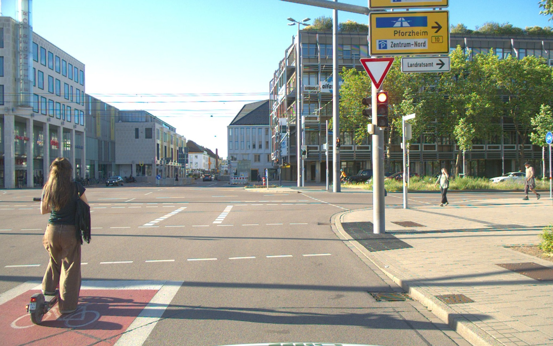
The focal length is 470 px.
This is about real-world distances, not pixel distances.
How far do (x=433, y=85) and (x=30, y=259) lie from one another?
66.8 metres

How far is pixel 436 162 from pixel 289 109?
85.7 ft

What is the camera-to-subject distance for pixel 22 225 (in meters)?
12.7

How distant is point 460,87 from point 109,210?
51023 mm

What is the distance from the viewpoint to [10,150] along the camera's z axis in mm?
60129

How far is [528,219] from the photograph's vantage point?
13.2 m

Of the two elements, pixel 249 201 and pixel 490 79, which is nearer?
pixel 249 201

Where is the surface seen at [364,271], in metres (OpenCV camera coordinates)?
(1.28, 1.48, 7.14)

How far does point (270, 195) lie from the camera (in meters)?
26.6

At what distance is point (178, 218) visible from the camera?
47.8 feet

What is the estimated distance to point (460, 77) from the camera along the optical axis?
58.8 metres

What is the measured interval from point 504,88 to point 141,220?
6182 cm

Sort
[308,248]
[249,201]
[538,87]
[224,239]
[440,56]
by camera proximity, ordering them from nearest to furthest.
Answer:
[308,248] → [224,239] → [440,56] → [249,201] → [538,87]

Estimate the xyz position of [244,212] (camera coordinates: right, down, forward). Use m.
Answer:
(-1.32, 1.47, 17.08)

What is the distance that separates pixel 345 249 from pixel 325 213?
7.34 m

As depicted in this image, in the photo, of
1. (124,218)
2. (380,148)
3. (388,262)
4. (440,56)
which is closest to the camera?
(388,262)

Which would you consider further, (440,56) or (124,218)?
(124,218)

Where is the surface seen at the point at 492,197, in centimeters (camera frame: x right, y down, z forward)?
(1124, 138, 2475)

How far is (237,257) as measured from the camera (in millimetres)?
8201

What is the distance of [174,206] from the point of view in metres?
19.4

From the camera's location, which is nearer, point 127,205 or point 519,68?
point 127,205

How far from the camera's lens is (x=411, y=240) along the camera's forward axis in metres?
9.83

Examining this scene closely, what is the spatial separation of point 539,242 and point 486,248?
1.17m
